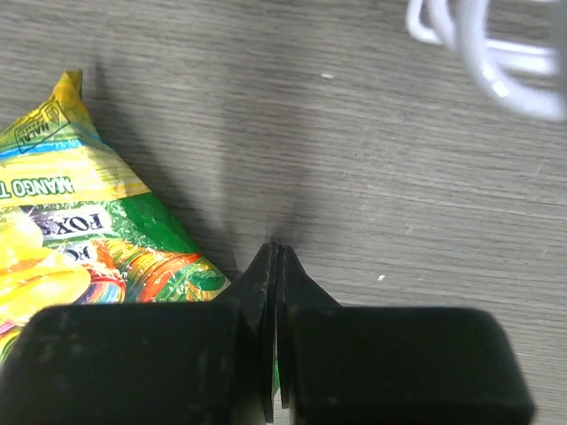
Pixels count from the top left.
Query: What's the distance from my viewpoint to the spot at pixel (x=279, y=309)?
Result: Around 0.080 meters.
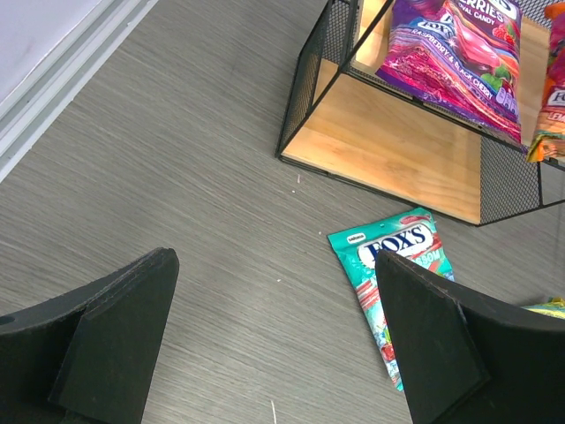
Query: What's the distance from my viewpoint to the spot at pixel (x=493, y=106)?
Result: Around 0.250 meters.
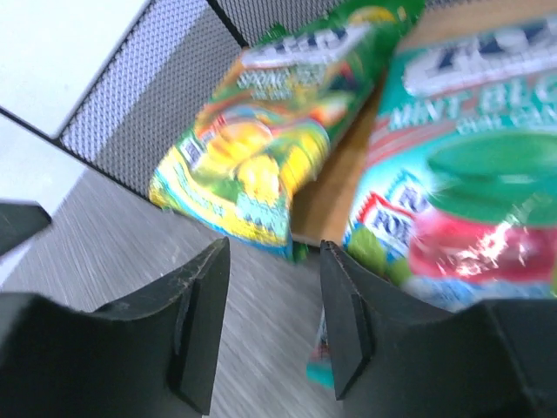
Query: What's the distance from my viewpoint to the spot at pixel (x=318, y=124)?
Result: Around 0.162 meters.
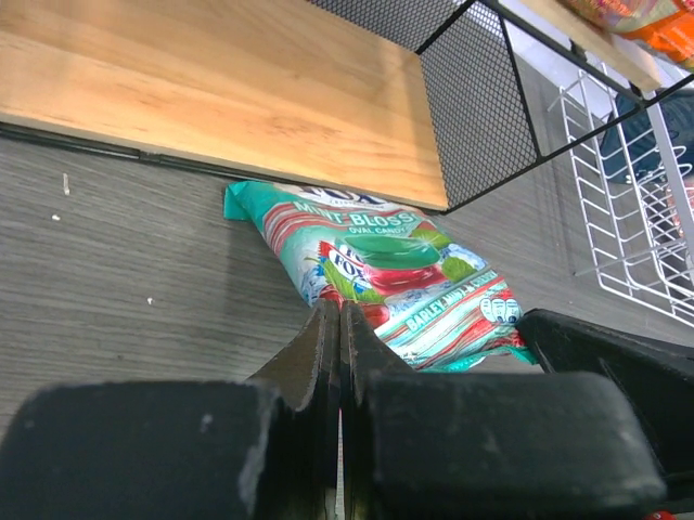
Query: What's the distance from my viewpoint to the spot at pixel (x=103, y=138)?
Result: Around 0.201 meters.
